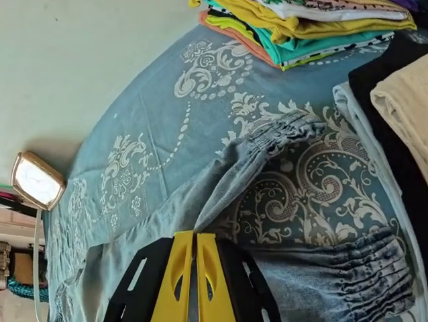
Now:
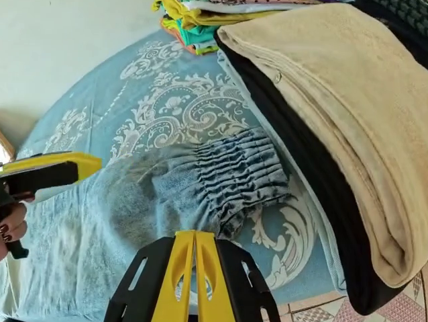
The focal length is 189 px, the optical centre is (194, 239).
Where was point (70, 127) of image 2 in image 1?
[129, 159]
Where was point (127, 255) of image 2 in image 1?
out of view
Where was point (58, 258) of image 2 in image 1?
out of view
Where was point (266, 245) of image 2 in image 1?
out of view
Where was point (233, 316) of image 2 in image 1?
on the gripper
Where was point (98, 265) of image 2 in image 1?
out of view
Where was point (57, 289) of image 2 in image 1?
out of view
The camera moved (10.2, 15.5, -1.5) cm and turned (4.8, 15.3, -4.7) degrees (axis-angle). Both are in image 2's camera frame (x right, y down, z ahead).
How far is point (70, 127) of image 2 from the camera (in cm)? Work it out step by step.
Same point in image 1: (129, 159)
Lens distortion: too large to triangulate
Depth by eye ≈ 48.3 cm
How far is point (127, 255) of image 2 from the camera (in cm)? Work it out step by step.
Same point in image 1: out of view, so can't triangulate
Depth by eye ≈ 24.5 cm
